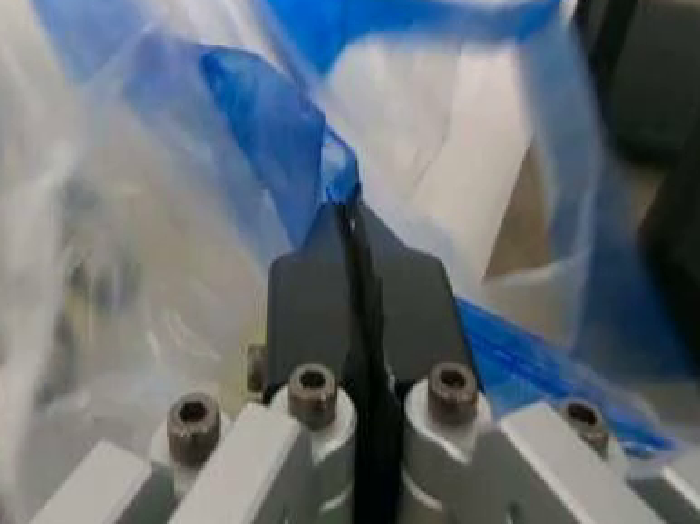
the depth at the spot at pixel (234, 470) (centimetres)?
7.2 centimetres
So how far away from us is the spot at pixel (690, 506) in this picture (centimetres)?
7.5 centimetres
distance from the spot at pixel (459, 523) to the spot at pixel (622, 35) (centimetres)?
113.4 centimetres
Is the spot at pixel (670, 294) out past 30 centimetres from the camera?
Yep
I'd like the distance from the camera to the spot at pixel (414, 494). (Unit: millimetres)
90 millimetres
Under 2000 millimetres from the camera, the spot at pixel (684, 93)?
Yep
